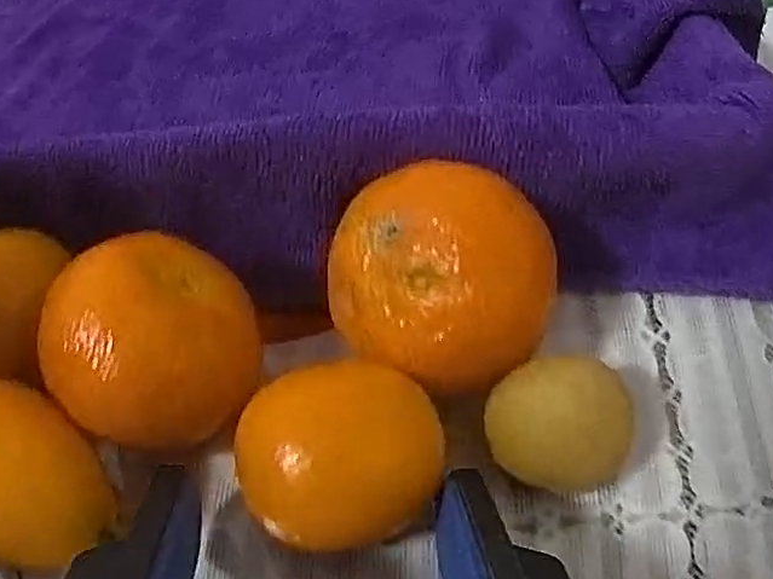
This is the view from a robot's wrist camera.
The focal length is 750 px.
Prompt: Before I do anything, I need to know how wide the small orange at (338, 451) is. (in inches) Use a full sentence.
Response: The small orange at (338, 451) has a width of 1.3 in.

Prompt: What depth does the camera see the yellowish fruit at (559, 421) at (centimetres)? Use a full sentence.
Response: The yellowish fruit at (559, 421) sits 11.4 cm from the camera.

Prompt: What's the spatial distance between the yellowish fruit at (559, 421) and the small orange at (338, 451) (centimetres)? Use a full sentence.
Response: The segment joining the yellowish fruit at (559, 421) and the small orange at (338, 451) has a length of 3.7 cm.

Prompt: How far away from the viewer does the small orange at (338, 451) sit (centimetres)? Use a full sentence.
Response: Relative to the camera, the small orange at (338, 451) sits at a depth of 10.4 cm.

